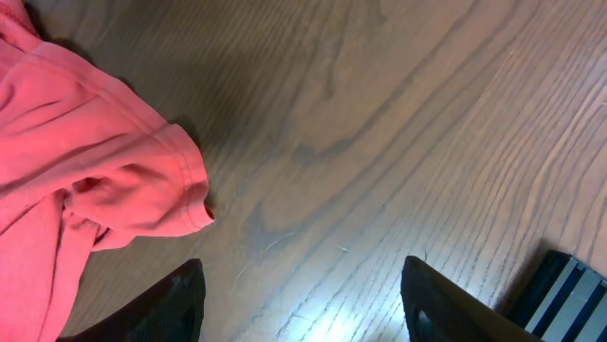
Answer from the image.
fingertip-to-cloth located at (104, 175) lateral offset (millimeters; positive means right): -143
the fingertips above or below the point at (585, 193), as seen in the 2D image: below
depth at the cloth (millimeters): 222
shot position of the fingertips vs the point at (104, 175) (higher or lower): lower
